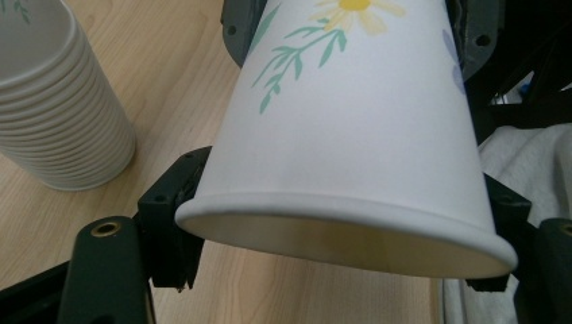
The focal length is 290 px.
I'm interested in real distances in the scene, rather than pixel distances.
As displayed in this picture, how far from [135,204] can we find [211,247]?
63mm

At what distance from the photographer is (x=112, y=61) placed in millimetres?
268

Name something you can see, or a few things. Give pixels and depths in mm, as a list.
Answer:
- cup (358,135): 51 mm

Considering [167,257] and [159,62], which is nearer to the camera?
[167,257]

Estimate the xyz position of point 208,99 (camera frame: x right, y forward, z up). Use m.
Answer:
(-0.068, 0.261, 0.056)

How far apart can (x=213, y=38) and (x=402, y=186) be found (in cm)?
30.0

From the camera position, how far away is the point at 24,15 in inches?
4.64

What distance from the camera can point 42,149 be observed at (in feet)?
0.524

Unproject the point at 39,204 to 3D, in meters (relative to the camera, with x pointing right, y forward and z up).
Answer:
(-0.166, 0.196, -0.029)

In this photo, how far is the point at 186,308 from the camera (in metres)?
0.177

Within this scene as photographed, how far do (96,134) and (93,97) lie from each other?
0.080 feet

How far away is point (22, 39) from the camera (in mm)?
120

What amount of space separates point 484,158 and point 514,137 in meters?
0.034

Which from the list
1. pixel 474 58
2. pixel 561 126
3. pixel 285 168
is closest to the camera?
pixel 285 168

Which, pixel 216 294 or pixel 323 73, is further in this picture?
pixel 216 294

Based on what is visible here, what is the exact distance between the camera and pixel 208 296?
182mm

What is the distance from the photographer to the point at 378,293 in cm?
19.6

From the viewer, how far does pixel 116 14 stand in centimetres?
30.2
